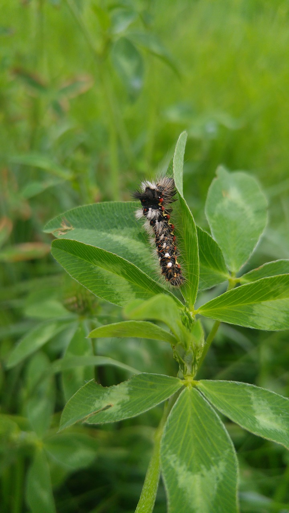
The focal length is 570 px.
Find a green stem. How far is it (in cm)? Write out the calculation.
Location: (215, 326)
Endpoints: (197, 372), (234, 273)
Apparent span = √((234 − 197)² + (372 − 273)²) = 106 px
Real span ≈ 2.6 cm
Depth = focal length × real span / apparent span = 570 × 2.6 / 106 = 14.0 cm
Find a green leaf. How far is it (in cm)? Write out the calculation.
Location: (185, 229)
Endpoints: (180, 135), (191, 309)
Apparent span = √((191 − 180)² + (309 − 135)²) = 174 px
Real span ≈ 4.1 cm
Depth = focal length × real span / apparent span = 570 × 4.1 / 174 = 13.4 cm
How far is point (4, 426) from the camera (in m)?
0.194
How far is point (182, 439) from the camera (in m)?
0.121
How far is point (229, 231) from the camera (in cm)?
15.6
